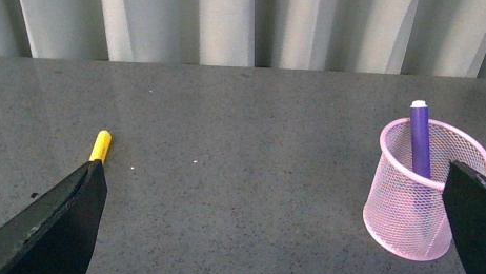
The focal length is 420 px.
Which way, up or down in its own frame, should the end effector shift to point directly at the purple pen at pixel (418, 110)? down
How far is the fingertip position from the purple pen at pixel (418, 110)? 0.311 m
